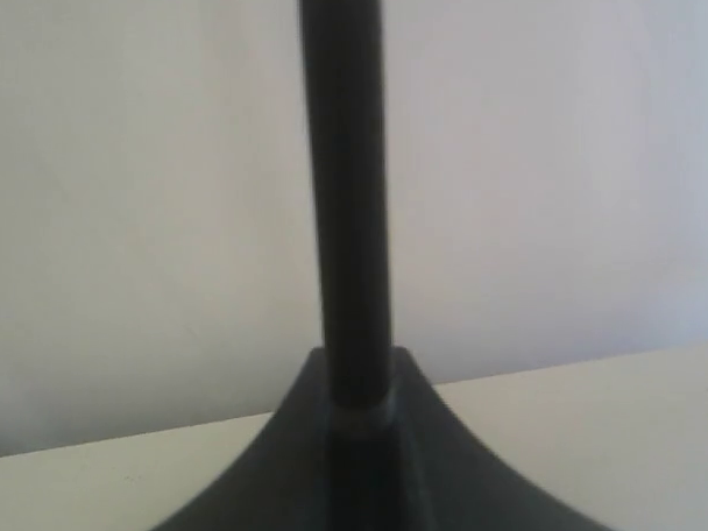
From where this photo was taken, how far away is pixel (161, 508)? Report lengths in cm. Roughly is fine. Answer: Around 74 cm
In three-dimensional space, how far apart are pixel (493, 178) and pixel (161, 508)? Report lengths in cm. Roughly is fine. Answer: Around 58 cm
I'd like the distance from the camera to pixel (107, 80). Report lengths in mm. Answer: Around 647 mm
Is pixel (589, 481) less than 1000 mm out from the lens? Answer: Yes
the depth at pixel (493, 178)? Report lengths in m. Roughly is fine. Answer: Around 0.65 m
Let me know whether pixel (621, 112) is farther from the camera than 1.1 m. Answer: No
